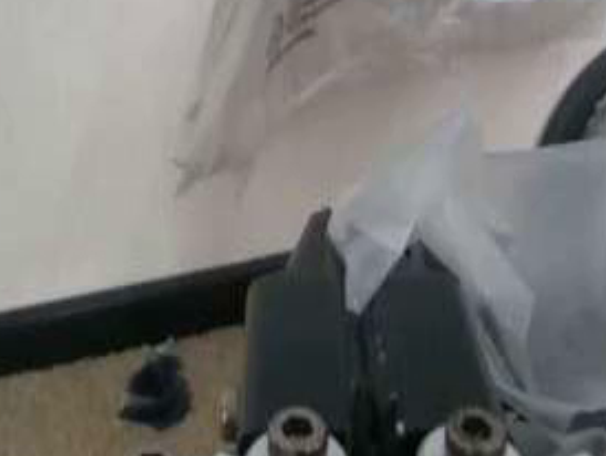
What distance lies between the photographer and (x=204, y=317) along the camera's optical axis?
0.566 metres

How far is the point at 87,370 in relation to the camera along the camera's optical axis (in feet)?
1.792

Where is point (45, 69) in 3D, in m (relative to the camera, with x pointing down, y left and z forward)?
(-0.070, 0.152, 0.421)

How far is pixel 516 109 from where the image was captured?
565mm

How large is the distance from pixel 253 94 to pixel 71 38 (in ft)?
0.379

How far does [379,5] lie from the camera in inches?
17.80

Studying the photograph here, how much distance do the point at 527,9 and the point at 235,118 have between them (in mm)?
217

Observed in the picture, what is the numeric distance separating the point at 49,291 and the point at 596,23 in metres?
0.406

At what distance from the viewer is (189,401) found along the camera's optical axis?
54.3cm

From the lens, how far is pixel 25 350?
0.527 metres

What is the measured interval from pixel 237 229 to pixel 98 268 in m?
0.104

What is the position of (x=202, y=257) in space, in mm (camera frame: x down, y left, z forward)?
(17, 76, 543)

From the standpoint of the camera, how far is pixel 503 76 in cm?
53.8

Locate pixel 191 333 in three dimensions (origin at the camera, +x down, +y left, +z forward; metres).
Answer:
(0.063, 0.089, 0.570)

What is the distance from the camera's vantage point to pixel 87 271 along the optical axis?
51.4 cm

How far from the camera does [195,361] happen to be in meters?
0.562
